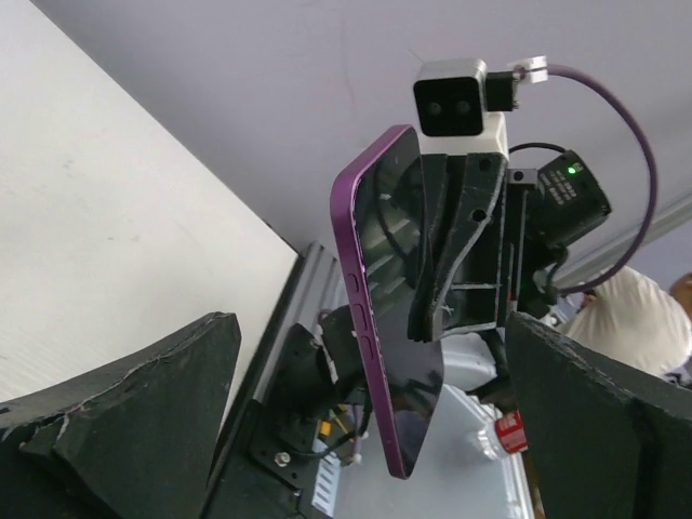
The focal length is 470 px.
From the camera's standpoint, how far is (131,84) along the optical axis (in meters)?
0.64

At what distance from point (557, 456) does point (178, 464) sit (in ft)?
0.28

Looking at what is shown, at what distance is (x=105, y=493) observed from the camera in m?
0.08

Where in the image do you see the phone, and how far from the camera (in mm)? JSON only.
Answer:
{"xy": [386, 314], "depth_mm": 184}

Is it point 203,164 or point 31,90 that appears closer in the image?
point 31,90

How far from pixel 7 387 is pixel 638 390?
0.37 metres

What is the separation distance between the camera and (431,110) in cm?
29.4

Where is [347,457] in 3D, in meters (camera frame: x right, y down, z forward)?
(0.002, 0.213, 0.502)

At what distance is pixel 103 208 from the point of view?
0.47 meters

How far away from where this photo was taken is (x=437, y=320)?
220mm

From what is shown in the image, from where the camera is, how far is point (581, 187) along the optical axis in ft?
1.03

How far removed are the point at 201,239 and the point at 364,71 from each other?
0.971 ft

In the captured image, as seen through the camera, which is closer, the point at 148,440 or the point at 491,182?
the point at 148,440

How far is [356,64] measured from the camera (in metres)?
0.60

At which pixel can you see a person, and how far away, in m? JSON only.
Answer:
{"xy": [666, 314], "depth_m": 1.366}

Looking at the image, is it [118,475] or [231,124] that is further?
[231,124]

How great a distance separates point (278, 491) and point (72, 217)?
310 millimetres

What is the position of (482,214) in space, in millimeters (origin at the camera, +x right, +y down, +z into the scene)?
(75, -25, 255)

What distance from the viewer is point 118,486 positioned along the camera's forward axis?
0.267 ft
